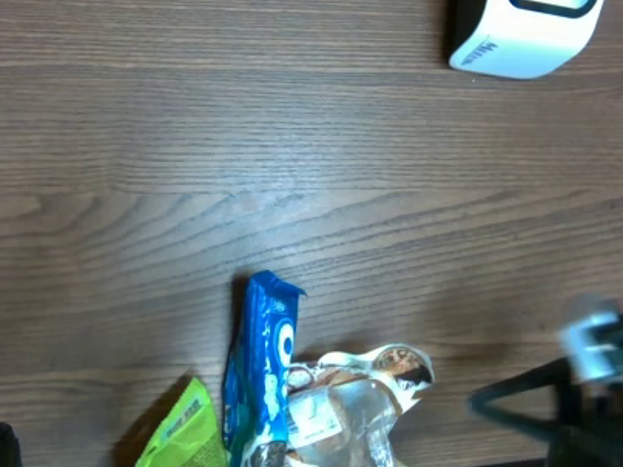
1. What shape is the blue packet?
It is long and narrow, like a bar or tube.
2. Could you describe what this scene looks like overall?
A brown wood-grain surface fills most of the view, with a few colourful packets grouped near the bottom. A white object with a dark part sits at the top right, and blurry dark gripper parts show at the lower right edge.
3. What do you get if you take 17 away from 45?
Taking 17 away from 45 leaves 28.
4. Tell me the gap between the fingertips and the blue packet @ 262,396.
Estimated at 24.1 cm.
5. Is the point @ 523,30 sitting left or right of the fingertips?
Right, as far as I can tell.
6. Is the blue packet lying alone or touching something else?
It is lying right up against a partly clear package on its right.
